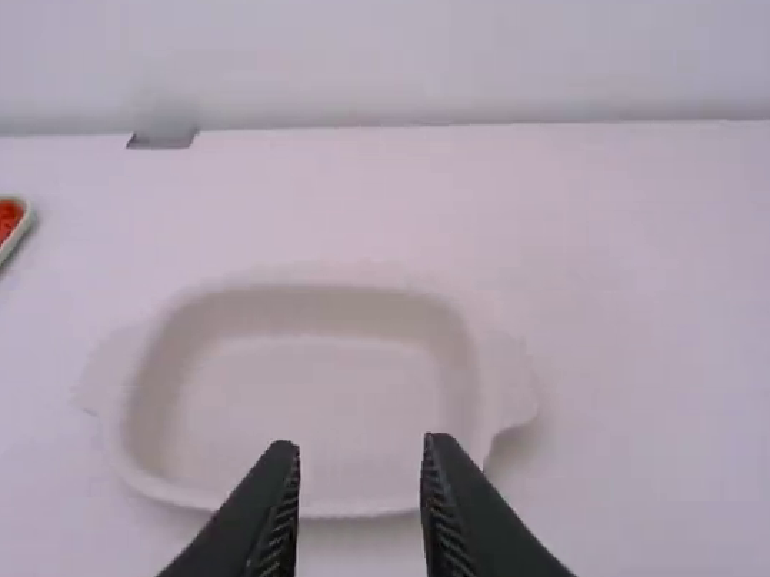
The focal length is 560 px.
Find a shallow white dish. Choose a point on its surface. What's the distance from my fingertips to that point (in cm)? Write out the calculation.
Where the fingertips would meet: at (363, 467), depth ≈ 9.5 cm
Shallow white dish: at (346, 362), depth ≈ 34.4 cm
Forward = object depth - fingertip depth = 34.4 - 9.5 = 24.9 cm
Right of the fingertips ≈ -0.8 cm
Down from the fingertips ≈ 2.6 cm
Distance = √(forward² + right² + down²) = √(24.9² + (-0.8)² + 2.6²) = 25.0 cm
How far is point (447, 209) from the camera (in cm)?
45.5
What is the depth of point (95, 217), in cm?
47.0
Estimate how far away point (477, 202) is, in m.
0.46
